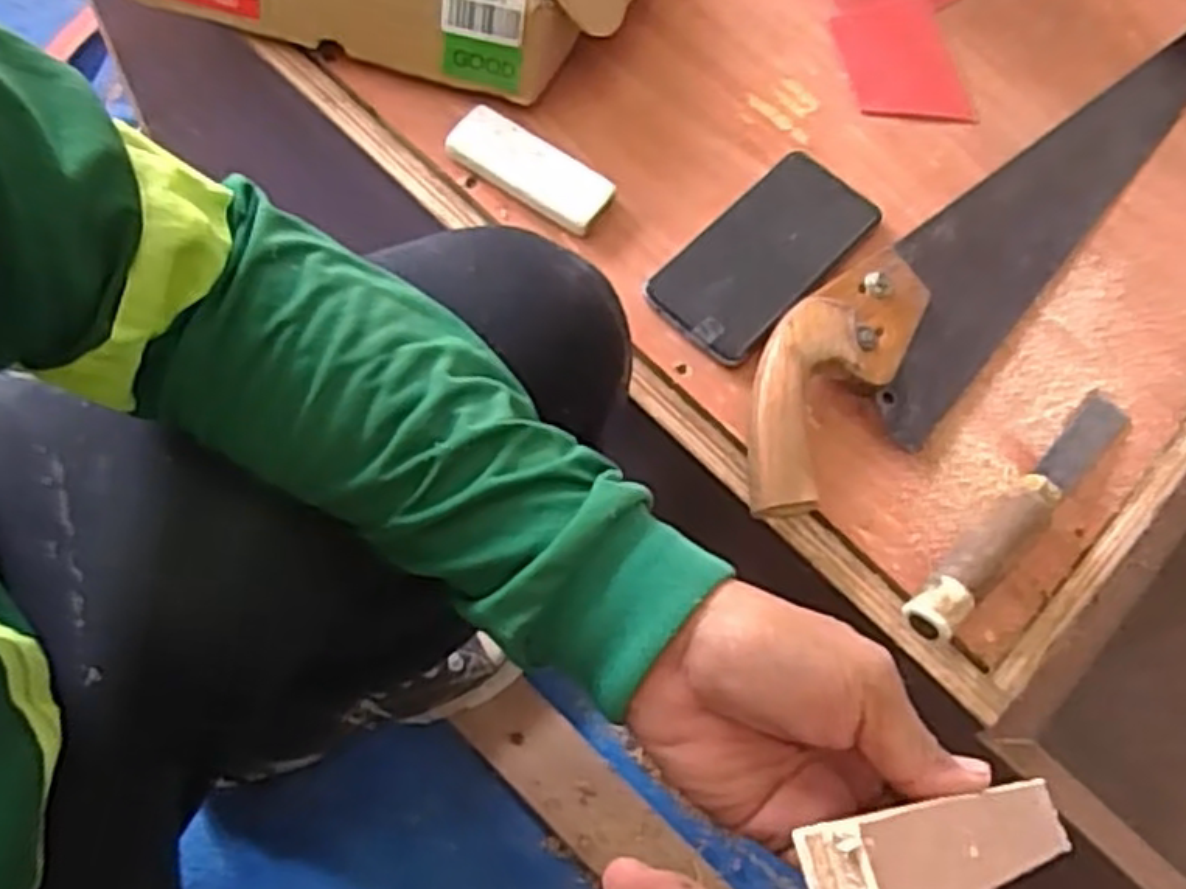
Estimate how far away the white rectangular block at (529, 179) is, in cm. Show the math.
Edges: (456, 124), (603, 213)
Actual size ~ 10.6 cm
Apparent size = sqrt((603 - 456)**2 + (213 - 124)**2) = 172 px
Focal length ~ 990 px
Distance from the camera = focal length * actual size / apparent size = 990 * 10.6 / 172 = 61.0 cm
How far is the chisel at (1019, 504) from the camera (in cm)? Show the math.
Edges: (1114, 402), (916, 634)
Actual size ~ 16.7 cm
Apparent size = sqrt((1114 - 916)**2 + (634 - 402)**2) = 305 px
Distance from the camera = focal length * actual size / apparent size = 990 * 16.7 / 305 = 54.2 cm
